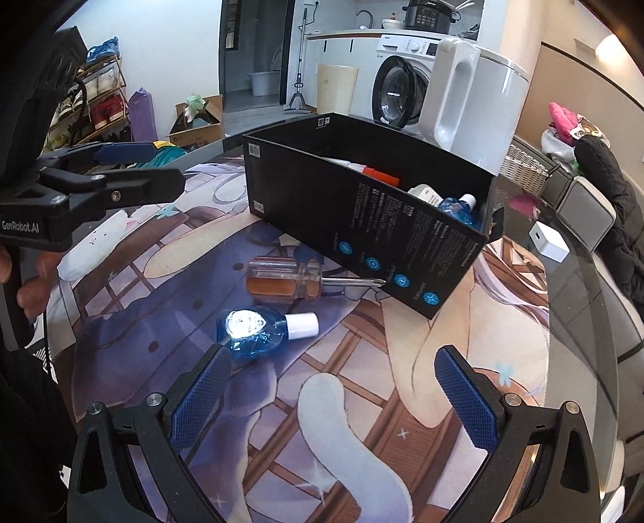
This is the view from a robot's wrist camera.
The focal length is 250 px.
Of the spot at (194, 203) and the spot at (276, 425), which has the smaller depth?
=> the spot at (276, 425)
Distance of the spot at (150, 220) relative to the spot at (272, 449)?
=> 227 mm
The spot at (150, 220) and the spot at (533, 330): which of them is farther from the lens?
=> the spot at (150, 220)
